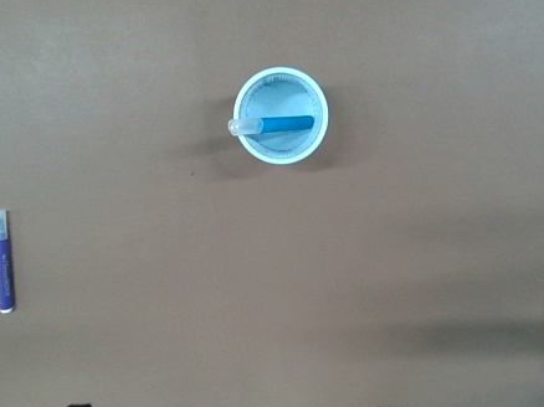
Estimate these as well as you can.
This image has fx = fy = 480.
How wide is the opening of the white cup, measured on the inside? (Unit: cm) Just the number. 8.1
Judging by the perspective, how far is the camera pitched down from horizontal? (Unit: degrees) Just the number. 80
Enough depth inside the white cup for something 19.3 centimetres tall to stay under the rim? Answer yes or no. no
